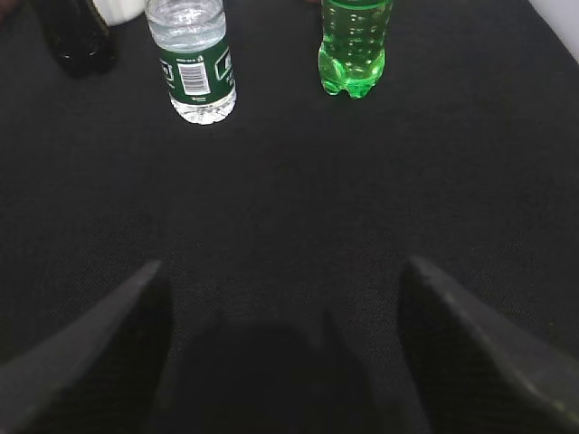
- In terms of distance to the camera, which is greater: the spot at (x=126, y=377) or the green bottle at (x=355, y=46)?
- Seen from the camera, of the spot at (x=126, y=377) and the green bottle at (x=355, y=46) the further one is the green bottle at (x=355, y=46).
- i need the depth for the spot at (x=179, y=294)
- The spot at (x=179, y=294) sits 0.288 m from the camera.
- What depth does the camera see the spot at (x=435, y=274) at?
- The depth of the spot at (x=435, y=274) is 0.107 m.
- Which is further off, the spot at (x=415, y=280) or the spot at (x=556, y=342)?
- Of the spot at (x=415, y=280) and the spot at (x=556, y=342), the one farther from the camera is the spot at (x=556, y=342).
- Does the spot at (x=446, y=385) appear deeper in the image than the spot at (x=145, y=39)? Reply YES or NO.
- NO
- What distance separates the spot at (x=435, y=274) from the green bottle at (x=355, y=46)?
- The distance separating the spot at (x=435, y=274) and the green bottle at (x=355, y=46) is roughly 0.298 m.
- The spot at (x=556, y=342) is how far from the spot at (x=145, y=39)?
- Taking depth into account, the spot at (x=145, y=39) and the spot at (x=556, y=342) are 0.439 m apart.
